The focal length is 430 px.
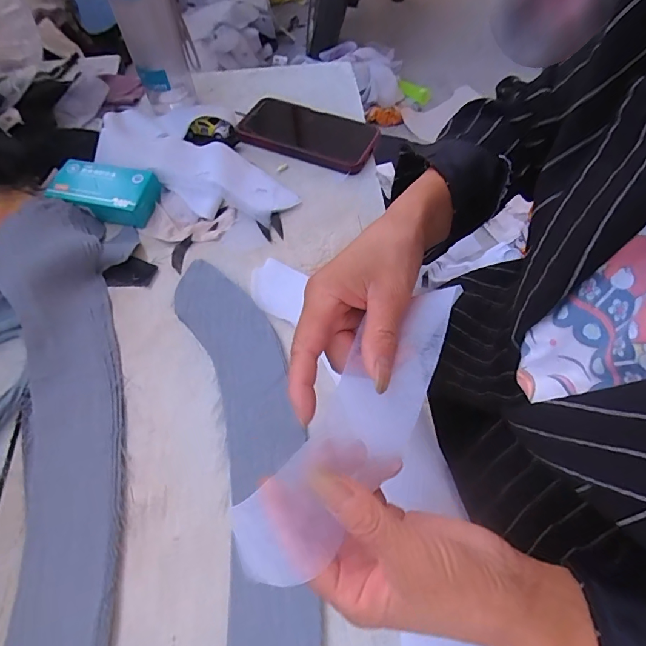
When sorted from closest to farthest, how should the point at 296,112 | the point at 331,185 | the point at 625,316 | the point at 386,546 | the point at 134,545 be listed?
the point at 386,546
the point at 625,316
the point at 134,545
the point at 331,185
the point at 296,112

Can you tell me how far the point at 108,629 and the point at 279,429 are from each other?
16.7 centimetres

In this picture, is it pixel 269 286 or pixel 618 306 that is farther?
pixel 269 286

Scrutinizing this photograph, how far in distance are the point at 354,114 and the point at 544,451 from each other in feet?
1.48

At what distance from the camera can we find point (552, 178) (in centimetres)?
27.8

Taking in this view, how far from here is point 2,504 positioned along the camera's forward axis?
330mm

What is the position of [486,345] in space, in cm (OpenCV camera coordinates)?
(17.0, 2.3, 45.0)

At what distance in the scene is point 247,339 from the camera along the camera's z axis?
38.9cm

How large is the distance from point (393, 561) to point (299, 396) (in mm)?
95

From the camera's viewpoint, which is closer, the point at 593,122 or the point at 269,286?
the point at 593,122

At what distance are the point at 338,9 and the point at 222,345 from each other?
1.19 meters

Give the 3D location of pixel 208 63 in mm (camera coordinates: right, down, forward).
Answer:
(-312, -709, 1183)

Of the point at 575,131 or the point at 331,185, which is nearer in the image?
the point at 575,131

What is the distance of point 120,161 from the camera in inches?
18.51

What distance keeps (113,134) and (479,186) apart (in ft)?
1.31

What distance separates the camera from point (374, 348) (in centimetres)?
24.9

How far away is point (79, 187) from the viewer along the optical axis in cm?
45.2

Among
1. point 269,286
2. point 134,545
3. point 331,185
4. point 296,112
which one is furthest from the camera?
point 296,112

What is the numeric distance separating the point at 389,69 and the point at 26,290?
120.0cm

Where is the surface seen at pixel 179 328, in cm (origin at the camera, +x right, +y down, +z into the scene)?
(-13.4, 0.5, 40.3)

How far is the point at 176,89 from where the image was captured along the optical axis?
0.56m

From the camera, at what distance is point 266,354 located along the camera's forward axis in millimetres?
380

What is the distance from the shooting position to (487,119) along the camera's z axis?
35.3 cm
